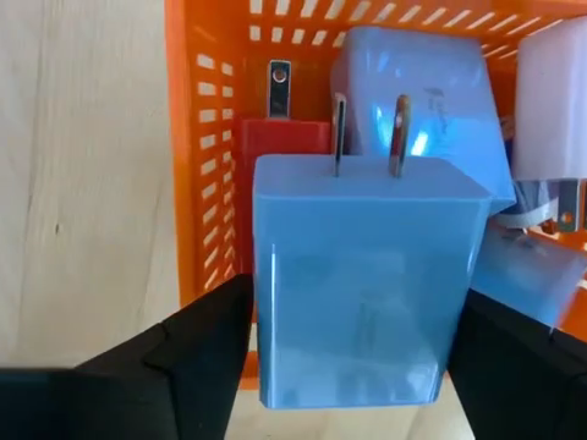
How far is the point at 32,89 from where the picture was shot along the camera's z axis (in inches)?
5.48

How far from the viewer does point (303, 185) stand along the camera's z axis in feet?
0.250

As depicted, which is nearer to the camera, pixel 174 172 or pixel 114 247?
pixel 174 172

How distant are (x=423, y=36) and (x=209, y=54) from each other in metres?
0.062

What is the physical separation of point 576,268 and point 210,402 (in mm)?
115

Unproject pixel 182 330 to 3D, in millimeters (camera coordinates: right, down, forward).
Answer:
(-20, 20, 72)

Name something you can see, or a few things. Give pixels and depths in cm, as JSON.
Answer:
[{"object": "blue block", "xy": [362, 281], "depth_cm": 7.9}, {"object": "orange tray", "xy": [197, 147], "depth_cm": 10.1}]

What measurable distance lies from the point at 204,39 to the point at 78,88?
6.7 cm

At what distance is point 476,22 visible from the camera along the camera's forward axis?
10.9 centimetres

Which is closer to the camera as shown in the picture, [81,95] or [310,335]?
[310,335]

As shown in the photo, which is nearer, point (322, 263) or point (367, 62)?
point (322, 263)

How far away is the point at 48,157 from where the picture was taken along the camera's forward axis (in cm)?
14.6

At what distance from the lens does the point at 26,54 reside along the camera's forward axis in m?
0.136

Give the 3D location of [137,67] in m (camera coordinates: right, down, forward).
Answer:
(-0.055, -0.054, 0.141)

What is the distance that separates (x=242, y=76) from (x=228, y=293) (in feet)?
0.260

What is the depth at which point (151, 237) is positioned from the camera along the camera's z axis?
158 mm

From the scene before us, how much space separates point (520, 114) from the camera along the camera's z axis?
4.52 inches

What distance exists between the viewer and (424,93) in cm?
11.1
